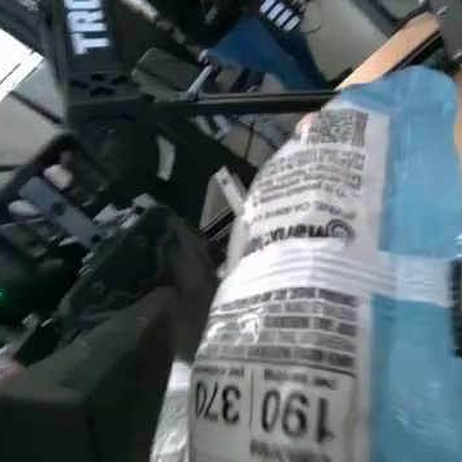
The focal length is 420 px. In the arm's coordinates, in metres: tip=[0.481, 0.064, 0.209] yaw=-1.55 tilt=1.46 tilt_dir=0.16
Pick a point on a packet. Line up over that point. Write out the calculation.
Packet: at (331, 379)
Going straight down, the gripper lands: right of the picture
Error right in the picture ≈ 0.017 m (measured parallel to the ground, though from here the point appears left of the landing spot)
Error up in the picture ≈ -0.040 m
Picture right, in the arm's axes = (cos(yaw), sin(yaw)) = (cos(-1.55), sin(-1.55)) = (0.021, -1.000)
Picture up, in the arm's axes = (-sin(yaw), cos(yaw)) = (1.000, 0.021)
Move = error right × picture right + error up × picture up = 0.017 × (0.021, -1.000) + (-0.040) × (1.000, 0.021) = (-0.040, -0.018) m
Target = tip + move = (0.481, 0.064) + (-0.040, -0.018) = (0.441, 0.046) m
Length of the move = √((-0.040)² + (-0.018)²) = 0.044 m
Already lined up (within 0.02 m)? 0.044 ≥ 0.02, so no
